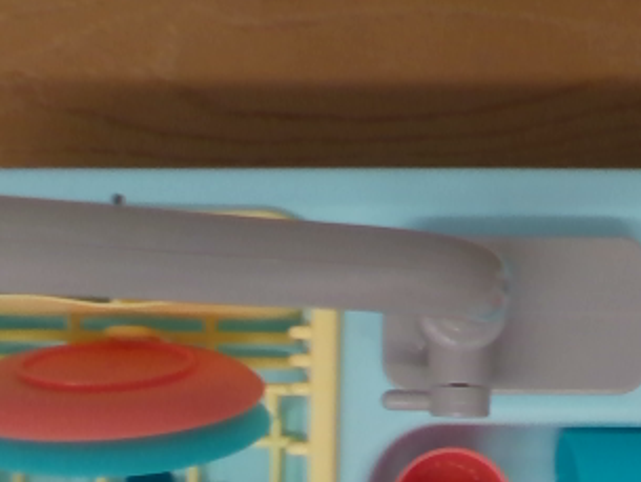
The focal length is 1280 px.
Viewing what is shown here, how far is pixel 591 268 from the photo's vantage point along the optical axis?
1.281ft

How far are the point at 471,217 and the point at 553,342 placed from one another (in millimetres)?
53

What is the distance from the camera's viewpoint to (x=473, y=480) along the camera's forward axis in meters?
0.457

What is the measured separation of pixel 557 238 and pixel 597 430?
0.085 metres

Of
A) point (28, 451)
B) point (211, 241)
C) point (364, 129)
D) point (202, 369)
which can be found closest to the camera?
point (211, 241)

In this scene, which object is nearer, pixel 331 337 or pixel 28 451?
pixel 28 451

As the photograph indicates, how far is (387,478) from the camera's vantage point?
42.1 cm

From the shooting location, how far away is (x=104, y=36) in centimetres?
53.3

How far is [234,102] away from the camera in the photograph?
0.526m

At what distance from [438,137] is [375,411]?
0.502 feet

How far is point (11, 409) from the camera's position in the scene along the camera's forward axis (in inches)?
14.44

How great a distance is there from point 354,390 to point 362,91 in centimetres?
16.0

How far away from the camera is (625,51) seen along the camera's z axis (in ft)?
1.702

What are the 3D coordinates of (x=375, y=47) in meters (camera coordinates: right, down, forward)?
(0.022, -0.078, 0.525)

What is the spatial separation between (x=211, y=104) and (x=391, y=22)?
8.0cm

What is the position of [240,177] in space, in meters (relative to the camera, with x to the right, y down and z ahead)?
(-0.026, -0.021, 0.427)

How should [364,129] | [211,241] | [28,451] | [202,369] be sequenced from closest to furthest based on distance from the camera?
[211,241] → [28,451] → [202,369] → [364,129]

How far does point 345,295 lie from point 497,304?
0.049 metres

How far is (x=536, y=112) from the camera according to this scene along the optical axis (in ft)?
1.701

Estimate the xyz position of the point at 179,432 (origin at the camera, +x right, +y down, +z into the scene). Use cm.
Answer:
(-3.9, 5.3, 35.7)

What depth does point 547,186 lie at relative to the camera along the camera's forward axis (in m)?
0.418

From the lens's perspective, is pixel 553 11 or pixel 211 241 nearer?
pixel 211 241
